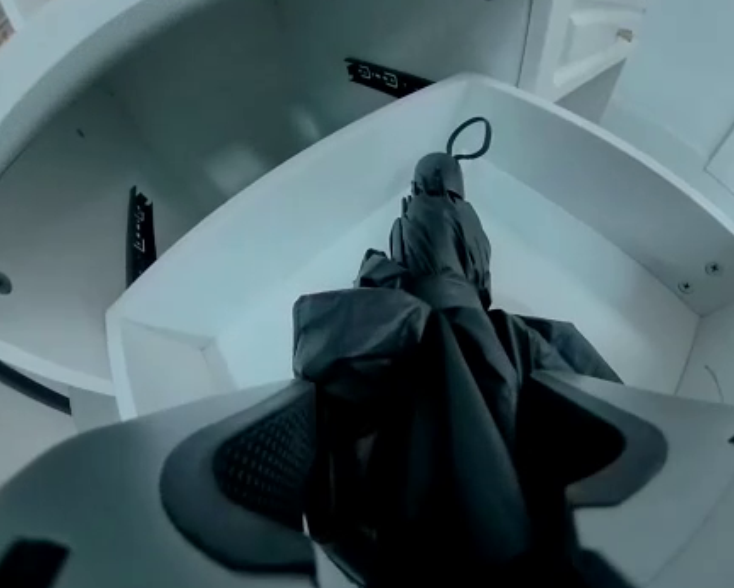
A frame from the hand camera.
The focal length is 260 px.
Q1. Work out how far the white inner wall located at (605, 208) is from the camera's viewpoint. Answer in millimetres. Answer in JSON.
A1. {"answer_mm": 141}

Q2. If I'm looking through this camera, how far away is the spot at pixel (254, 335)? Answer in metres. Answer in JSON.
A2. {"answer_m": 0.195}

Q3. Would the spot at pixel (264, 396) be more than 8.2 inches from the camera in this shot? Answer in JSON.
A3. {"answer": false}

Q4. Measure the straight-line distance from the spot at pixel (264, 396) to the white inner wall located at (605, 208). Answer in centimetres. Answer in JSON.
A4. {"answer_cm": 25.5}

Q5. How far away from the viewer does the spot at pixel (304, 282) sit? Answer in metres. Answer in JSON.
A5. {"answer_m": 0.204}

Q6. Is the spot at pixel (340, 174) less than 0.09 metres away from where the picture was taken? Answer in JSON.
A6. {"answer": false}

